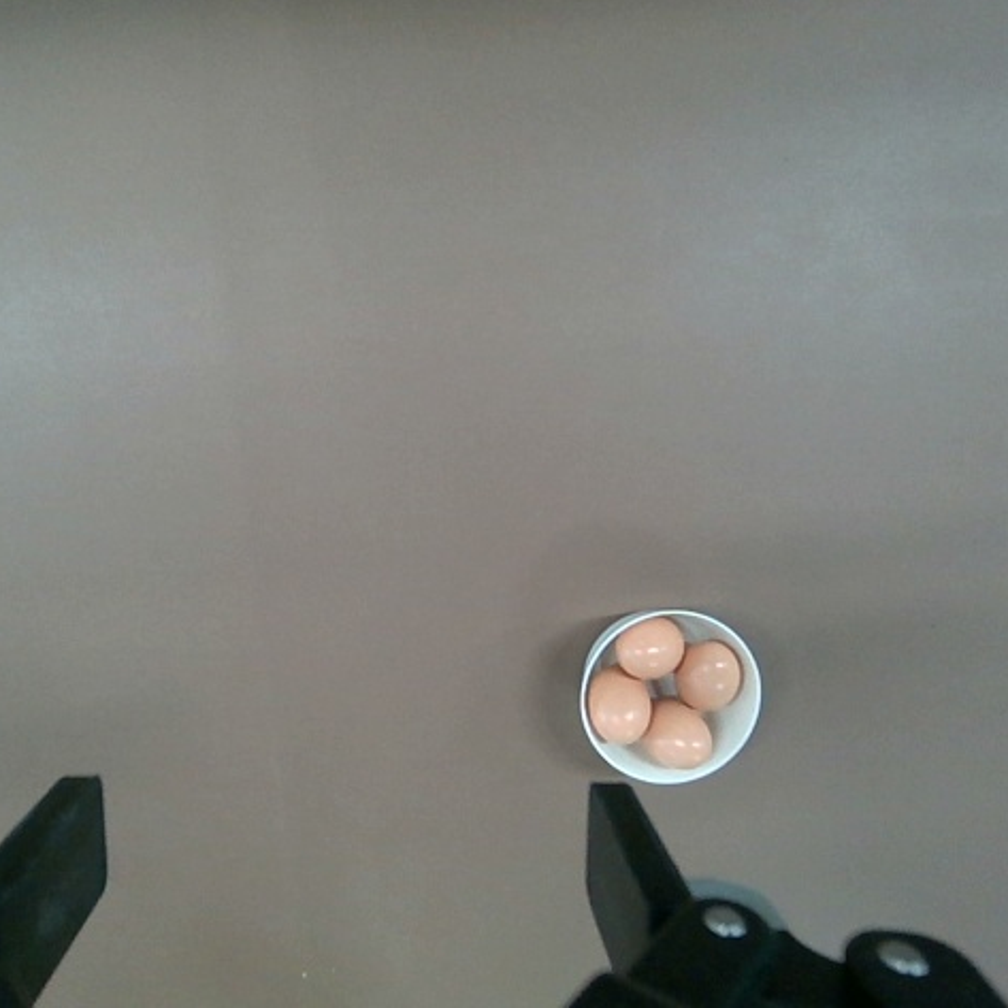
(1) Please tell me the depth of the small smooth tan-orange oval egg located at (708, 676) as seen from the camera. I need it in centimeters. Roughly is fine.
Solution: Its depth is about 54 centimeters.
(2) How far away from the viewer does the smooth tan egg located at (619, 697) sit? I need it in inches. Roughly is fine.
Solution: It's 21 inches away.
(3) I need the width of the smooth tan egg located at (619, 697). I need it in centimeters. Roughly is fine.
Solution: Around 4 centimeters, I'd say.
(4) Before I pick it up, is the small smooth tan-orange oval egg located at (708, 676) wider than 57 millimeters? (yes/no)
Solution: no
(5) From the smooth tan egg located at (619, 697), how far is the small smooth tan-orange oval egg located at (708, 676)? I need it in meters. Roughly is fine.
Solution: It comes to 0.06 meters.
